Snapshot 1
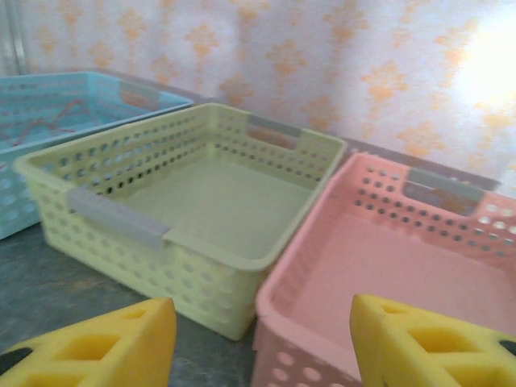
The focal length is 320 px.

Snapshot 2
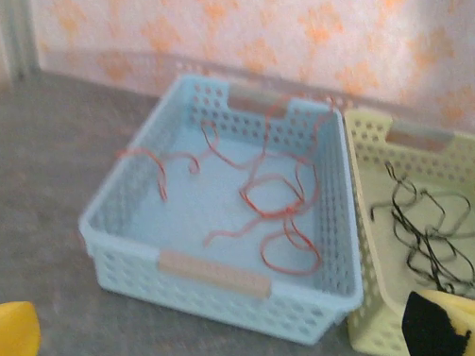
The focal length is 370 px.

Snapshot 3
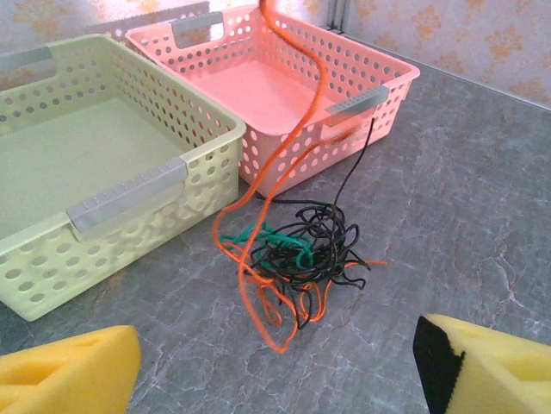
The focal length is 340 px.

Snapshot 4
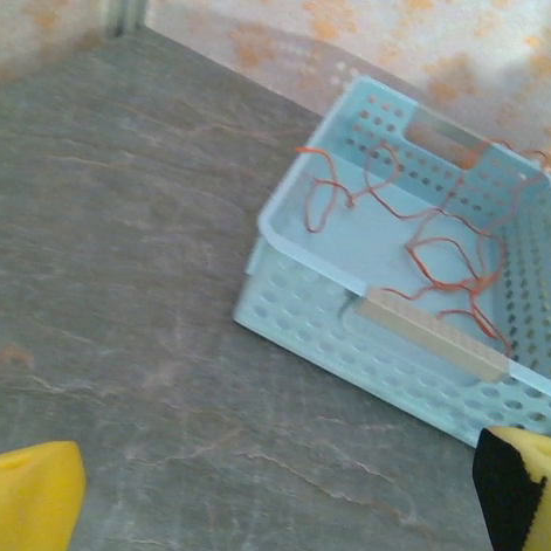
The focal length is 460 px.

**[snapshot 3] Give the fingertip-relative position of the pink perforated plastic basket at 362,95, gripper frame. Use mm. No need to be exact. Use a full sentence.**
The move that takes the tool tip to the pink perforated plastic basket at 362,95, in its own frame, is 78 mm to the right, 30 mm up and 256 mm forward.

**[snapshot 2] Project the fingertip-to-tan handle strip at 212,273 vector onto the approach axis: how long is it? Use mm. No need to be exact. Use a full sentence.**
In the gripper's forward direction, the gap from the tips to the tan handle strip at 212,273 measures 128 mm.

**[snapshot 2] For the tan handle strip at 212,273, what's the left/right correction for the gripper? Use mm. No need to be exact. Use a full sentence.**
The arm's lateral step to align the jaws with the tan handle strip at 212,273 is 5 mm to the left.

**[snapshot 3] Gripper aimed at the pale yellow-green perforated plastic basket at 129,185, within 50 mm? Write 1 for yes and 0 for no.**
0

